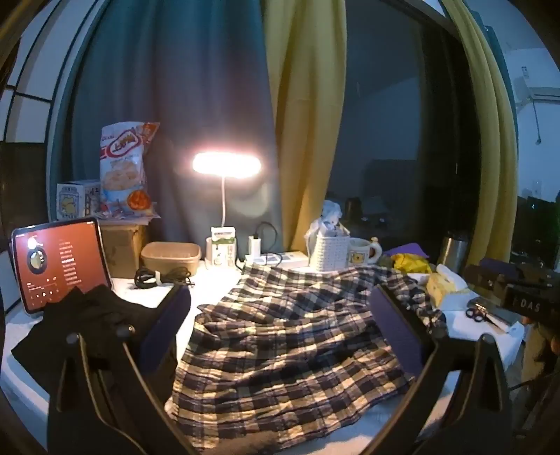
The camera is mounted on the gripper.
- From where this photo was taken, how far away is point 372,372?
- about 9.0 inches
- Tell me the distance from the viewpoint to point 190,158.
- about 21.4 inches
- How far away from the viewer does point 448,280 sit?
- about 15.6 inches
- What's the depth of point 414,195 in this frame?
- about 39.9 inches
